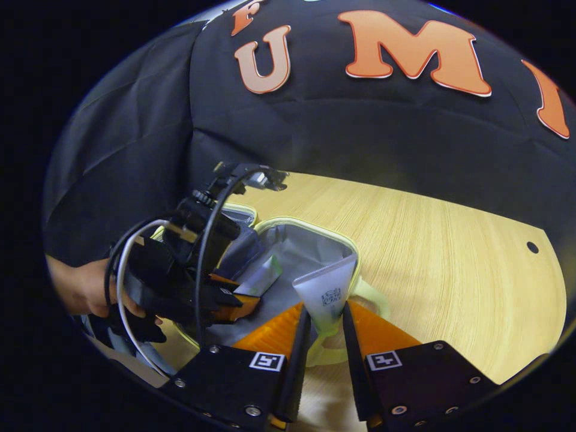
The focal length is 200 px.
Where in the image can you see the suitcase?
[351,252]

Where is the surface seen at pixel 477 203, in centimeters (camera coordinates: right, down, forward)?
(53.1, -4.8, 34.9)

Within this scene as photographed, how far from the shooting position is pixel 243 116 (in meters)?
0.654

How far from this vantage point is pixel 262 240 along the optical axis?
354mm

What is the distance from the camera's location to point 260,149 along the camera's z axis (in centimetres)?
73.0

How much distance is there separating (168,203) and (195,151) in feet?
0.945

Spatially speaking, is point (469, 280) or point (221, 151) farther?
point (221, 151)

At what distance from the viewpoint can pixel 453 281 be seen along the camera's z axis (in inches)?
9.31

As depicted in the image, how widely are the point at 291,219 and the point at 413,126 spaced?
1.290 ft

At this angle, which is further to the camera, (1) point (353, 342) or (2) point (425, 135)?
(2) point (425, 135)

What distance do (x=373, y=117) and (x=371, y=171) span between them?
0.623 ft

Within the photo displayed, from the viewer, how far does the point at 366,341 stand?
0.076 metres

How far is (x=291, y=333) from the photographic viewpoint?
0.094 m

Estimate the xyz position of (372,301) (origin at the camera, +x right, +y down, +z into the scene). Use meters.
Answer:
(0.117, 0.141, 0.235)

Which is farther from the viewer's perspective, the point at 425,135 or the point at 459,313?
the point at 425,135

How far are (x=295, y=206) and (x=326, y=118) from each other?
1.010 feet

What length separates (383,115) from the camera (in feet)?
1.274

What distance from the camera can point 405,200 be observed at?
47.3 centimetres
